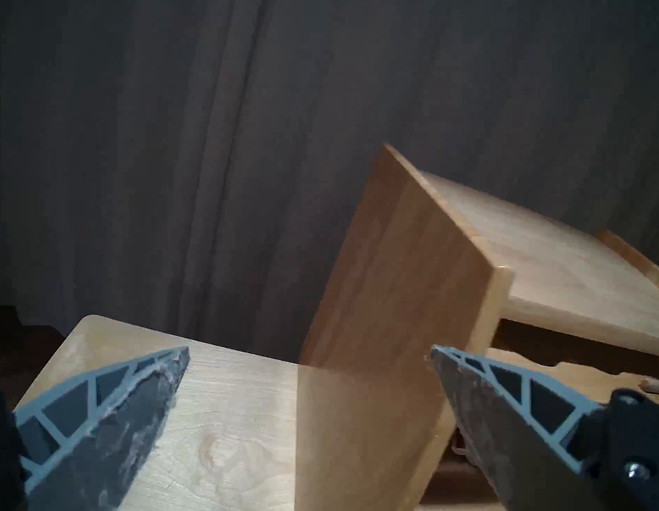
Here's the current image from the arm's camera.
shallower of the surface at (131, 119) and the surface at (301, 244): surface at (131, 119)
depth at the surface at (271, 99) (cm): 89
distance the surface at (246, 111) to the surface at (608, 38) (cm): 107
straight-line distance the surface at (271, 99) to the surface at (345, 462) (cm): 87
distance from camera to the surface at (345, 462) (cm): 28
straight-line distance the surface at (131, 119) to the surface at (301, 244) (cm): 61
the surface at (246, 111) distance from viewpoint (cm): 90
